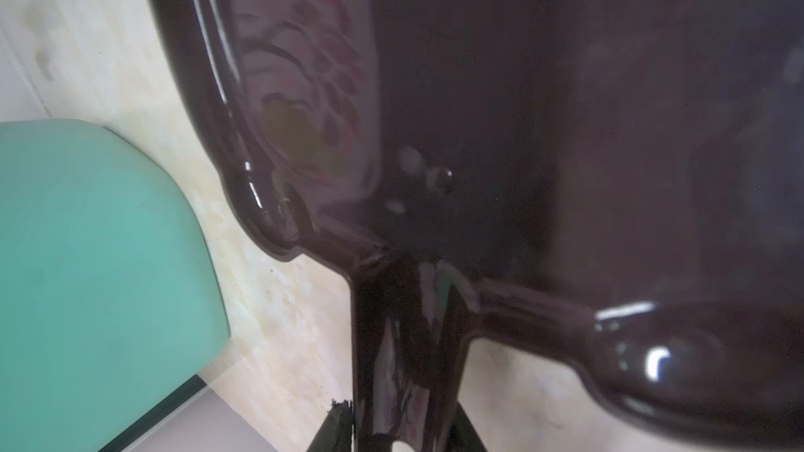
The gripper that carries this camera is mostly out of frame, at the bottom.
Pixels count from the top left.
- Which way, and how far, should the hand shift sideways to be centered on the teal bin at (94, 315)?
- Left: 16.5 cm
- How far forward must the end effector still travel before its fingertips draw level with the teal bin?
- 7.4 cm
